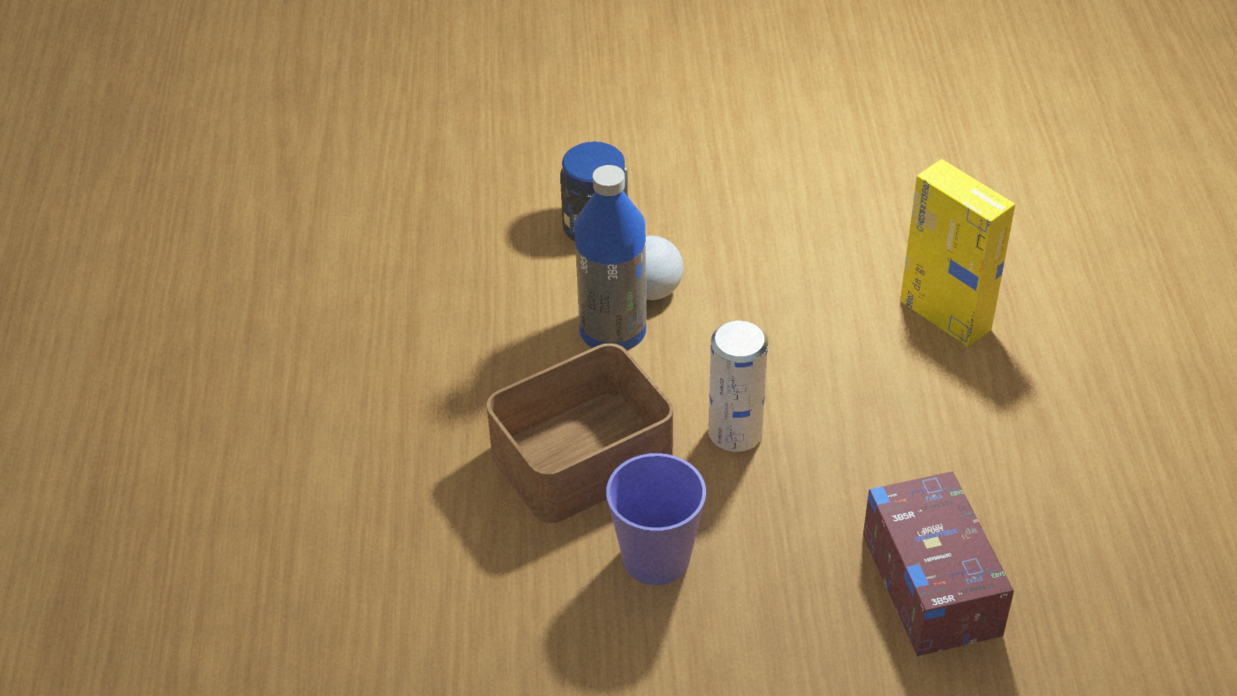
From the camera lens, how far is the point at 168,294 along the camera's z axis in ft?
6.174

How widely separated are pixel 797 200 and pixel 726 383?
1.288ft

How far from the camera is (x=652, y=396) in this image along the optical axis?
5.554ft

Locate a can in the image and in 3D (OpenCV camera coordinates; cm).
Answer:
(737, 386), at (11.0, 3.6, 164.3)

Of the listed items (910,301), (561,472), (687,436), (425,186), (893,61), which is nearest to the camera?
(561,472)

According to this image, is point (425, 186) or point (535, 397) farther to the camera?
point (425, 186)

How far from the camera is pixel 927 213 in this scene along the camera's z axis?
174.9cm

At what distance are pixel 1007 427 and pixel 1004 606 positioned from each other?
256 millimetres

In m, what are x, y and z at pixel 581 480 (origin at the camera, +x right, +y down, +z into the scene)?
(-0.034, 0.122, 1.636)

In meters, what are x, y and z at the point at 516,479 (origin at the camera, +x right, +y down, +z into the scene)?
(-0.096, 0.123, 1.670)

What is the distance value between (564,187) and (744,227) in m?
0.208

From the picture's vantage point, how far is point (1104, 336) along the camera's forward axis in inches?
71.43

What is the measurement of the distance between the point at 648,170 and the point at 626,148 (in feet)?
0.149

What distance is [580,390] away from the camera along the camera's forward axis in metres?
1.743

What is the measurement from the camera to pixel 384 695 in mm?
1531

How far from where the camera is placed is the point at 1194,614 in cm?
157.5

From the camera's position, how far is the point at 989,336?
181.8cm

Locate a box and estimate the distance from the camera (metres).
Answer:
[956, 252], 1.745 metres

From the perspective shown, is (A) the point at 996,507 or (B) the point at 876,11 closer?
(A) the point at 996,507
